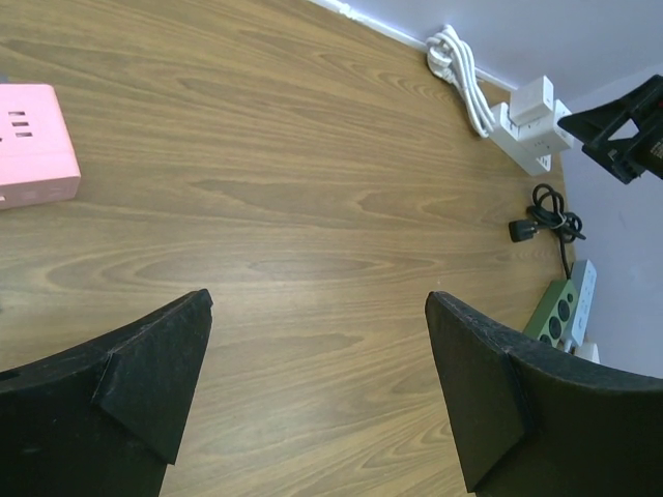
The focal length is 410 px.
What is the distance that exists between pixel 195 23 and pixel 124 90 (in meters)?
0.103

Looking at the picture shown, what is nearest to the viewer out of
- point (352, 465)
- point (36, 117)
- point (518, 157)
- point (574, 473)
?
point (574, 473)

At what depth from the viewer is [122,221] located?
312mm

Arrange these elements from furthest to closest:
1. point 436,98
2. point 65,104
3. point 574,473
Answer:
point 436,98 > point 65,104 > point 574,473

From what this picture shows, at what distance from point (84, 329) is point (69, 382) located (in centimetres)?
25.4

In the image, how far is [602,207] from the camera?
778mm

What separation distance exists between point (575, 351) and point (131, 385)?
0.782m

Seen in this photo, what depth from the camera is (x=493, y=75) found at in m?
0.689

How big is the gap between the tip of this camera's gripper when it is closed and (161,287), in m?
0.218

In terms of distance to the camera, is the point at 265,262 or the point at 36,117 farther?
the point at 265,262

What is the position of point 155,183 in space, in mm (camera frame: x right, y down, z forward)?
(-147, -58, 332)

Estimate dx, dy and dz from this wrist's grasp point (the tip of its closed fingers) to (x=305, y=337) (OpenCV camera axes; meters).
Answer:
(-0.023, 0.064, 0.246)

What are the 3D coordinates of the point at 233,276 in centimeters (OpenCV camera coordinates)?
(-9.0, 2.0, 36.0)

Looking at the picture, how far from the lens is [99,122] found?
31.3 cm

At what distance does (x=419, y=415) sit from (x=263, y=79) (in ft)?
1.344

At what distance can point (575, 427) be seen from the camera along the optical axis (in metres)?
0.061

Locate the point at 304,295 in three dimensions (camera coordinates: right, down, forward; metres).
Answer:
(-0.030, 0.041, 0.401)

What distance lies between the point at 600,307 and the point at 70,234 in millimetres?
869

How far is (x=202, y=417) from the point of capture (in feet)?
1.072

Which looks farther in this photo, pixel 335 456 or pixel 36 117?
pixel 335 456

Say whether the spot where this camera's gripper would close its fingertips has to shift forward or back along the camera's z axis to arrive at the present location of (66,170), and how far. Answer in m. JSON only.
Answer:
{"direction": "forward", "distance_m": 0.095}

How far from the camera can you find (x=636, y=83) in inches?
28.92

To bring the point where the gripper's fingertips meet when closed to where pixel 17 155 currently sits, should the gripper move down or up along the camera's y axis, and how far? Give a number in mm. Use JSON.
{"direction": "up", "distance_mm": 73}

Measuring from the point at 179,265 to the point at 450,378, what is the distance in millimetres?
267

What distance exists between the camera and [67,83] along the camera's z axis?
30.3 centimetres

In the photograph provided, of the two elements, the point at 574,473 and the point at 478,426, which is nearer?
the point at 574,473

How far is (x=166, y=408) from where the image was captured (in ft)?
0.365
